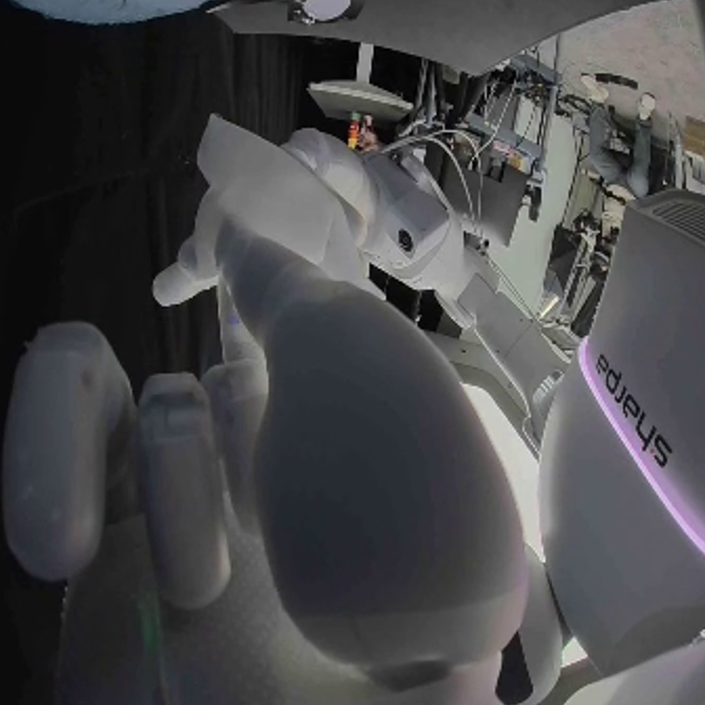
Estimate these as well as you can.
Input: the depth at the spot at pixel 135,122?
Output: 54.5 centimeters
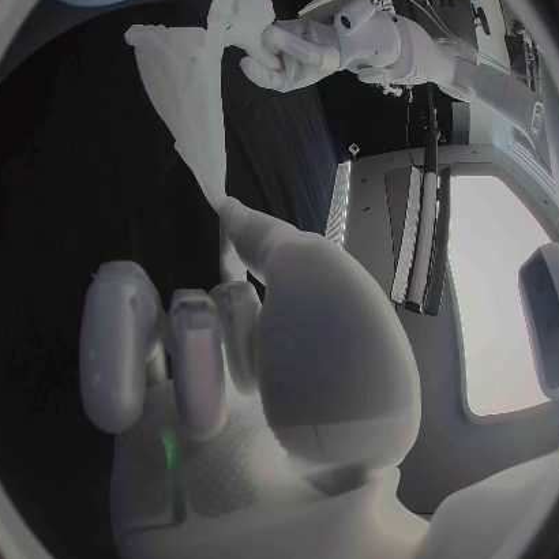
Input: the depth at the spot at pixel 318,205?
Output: 186.6 centimeters
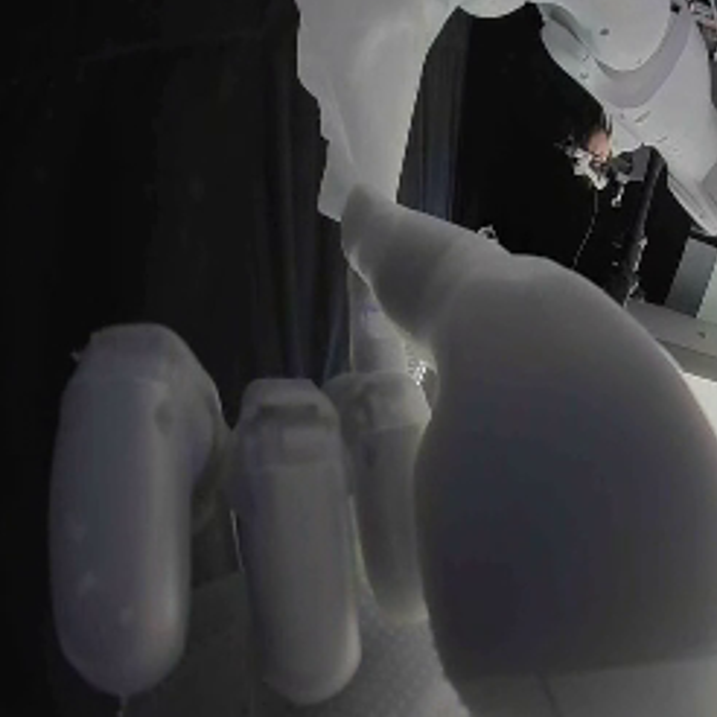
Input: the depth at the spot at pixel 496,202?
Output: 264.9 centimeters
